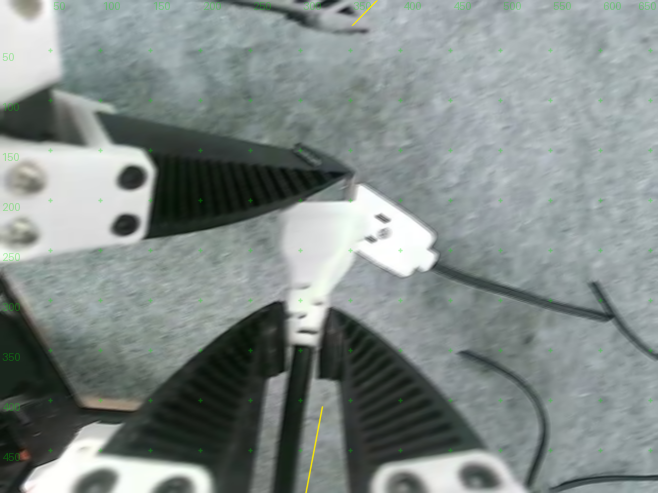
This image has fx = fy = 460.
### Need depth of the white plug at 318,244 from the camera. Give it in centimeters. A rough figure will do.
around 12 centimeters

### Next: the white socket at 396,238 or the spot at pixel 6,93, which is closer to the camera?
the spot at pixel 6,93

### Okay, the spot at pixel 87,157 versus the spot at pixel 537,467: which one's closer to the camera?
the spot at pixel 87,157

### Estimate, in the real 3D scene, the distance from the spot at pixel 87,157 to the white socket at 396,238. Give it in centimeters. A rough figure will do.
around 17 centimeters

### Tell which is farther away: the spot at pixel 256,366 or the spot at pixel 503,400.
the spot at pixel 503,400

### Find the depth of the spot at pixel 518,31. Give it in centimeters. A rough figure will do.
around 24 centimeters

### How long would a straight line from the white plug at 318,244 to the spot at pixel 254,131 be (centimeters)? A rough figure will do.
around 13 centimeters

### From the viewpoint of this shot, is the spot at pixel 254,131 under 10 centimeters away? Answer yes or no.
no

